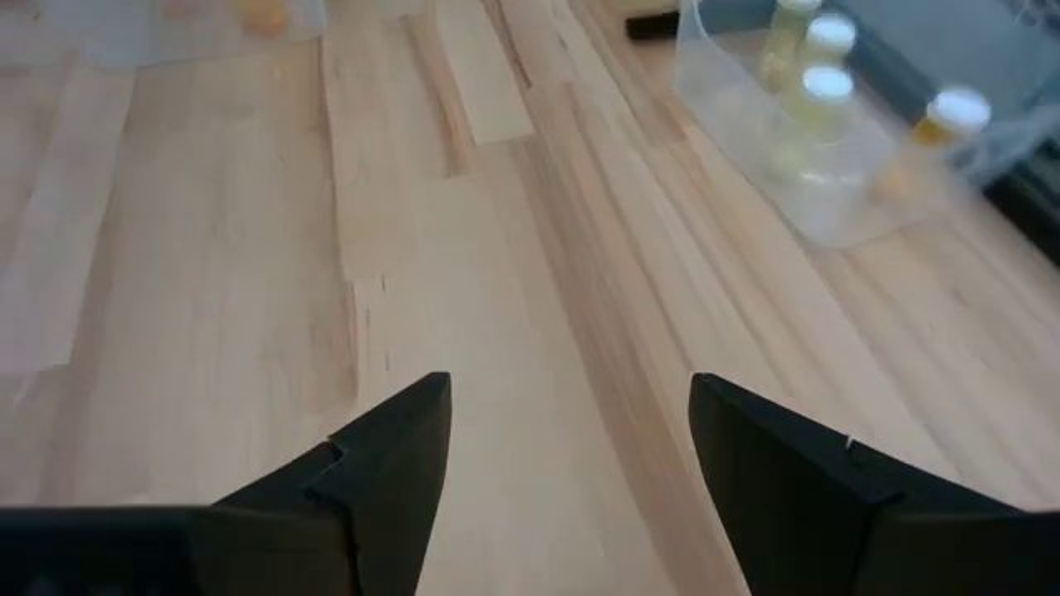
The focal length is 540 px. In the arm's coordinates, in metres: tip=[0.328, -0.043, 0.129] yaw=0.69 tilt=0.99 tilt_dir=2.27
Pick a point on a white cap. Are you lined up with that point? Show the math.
White cap: pixel (958, 108)
Where the gripper would land if lowered straight down: (556, 545)
Error right in the image ≈ 0.209 m
Error up in the image ≈ 0.195 m
Image right, in the arm's axes = (cos(yaw), sin(yaw)) = (cos(0.69), sin(0.69)) = (0.771, 0.637)
Image up, in the arm's axes = (-sin(yaw), cos(yaw)) = (-0.637, 0.771)
Move = error right * image right + error up * image up = 0.209 * (0.771, 0.637) + 0.195 * (-0.637, 0.771) = (0.037, 0.283) m
Goal = tip + move = (0.328, -0.043) + (0.037, 0.283) = (0.365, 0.240) m
Distance to move = sqrt(0.037^2 + 0.283^2) = 0.285 m
Lined up (within 0.02 m)? 0.285 >= 0.02, so no
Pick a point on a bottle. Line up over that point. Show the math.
Bottle: pixel (792, 35)
Where the gripper would land if lowered straight down: (556, 545)
Error right in the image ≈ 0.158 m
Error up in the image ≈ 0.297 m
Image right, in the arm's axes = (cos(yaw), sin(yaw)) = (cos(0.69), sin(0.69)) = (0.771, 0.637)
Image up, in the arm's axes = (-sin(yaw), cos(yaw)) = (-0.637, 0.771)
Move = error right * image right + error up * image up = 0.158 * (0.771, 0.637) + 0.297 * (-0.637, 0.771) = (-0.067, 0.330) m
Goal = tip + move = (0.328, -0.043) + (-0.067, 0.330) = (0.261, 0.287) m
Distance to move = sqrt((-0.067)^2 + 0.330^2) = 0.337 m
Lined up before moving (within 0.02 m)? 0.337 >= 0.02, so no
